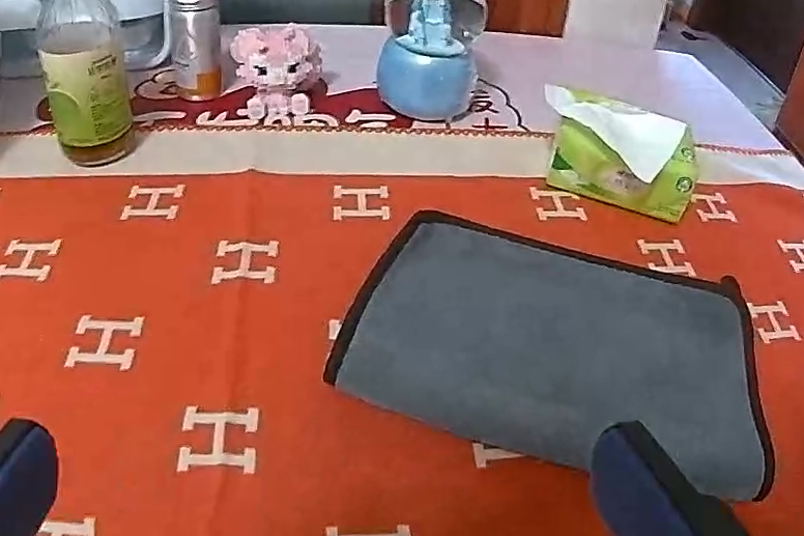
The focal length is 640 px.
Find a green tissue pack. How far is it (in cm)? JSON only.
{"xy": [589, 167], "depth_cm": 51.7}
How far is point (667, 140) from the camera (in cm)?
49.4
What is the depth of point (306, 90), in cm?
65.5
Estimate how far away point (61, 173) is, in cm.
55.0
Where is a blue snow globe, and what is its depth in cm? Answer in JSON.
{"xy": [433, 3], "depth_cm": 57.0}
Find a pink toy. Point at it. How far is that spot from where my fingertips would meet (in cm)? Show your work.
Where the fingertips would meet: at (315, 412), depth ≈ 13.1 cm
Pink toy: at (278, 59), depth ≈ 59.3 cm
Forward = object depth - fingertip depth = 59.3 - 13.1 = 46.2 cm
Right of the fingertips ≈ -3.6 cm
Down from the fingertips ≈ -21.3 cm
Total distance = √(forward² + right² + down²) = √(46.2² + (-3.6)² + (-21.3)²) = 51.0 cm
